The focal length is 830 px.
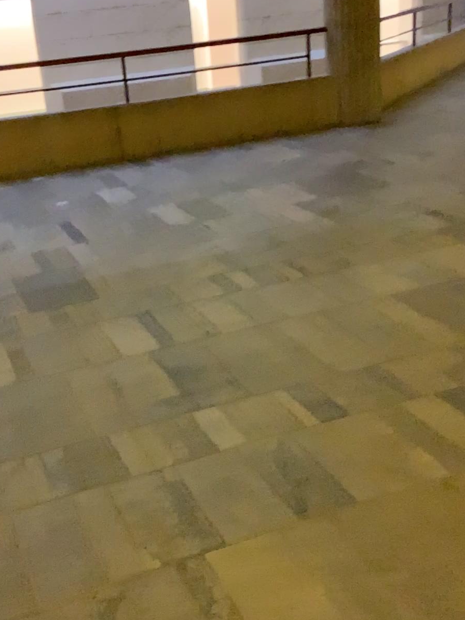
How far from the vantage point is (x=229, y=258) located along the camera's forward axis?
15.1 ft

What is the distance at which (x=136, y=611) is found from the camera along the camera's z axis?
6.57 ft

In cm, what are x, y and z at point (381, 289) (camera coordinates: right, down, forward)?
(71, -10, 399)

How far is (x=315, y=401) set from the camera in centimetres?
296

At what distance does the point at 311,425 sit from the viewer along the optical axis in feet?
9.20

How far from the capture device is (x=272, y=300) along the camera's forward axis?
3938mm

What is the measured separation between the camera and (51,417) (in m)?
2.99

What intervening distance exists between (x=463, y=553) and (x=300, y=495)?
0.50m

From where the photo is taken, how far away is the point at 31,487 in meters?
2.56

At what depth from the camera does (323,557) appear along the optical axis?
2.16m

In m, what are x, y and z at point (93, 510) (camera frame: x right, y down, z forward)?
(-0.41, 0.59, 2.42)

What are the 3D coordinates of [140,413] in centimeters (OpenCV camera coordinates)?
(-33, 37, 297)

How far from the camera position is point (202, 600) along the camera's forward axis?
203 cm
